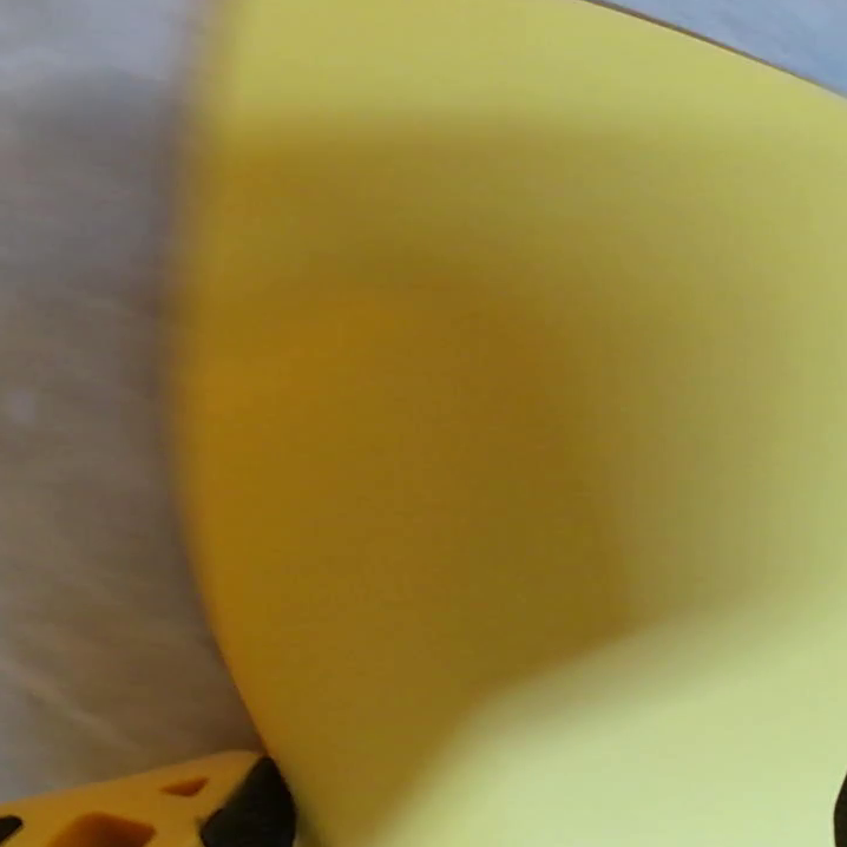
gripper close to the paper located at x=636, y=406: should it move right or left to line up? Right.
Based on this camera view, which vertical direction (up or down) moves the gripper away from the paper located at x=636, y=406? Down.
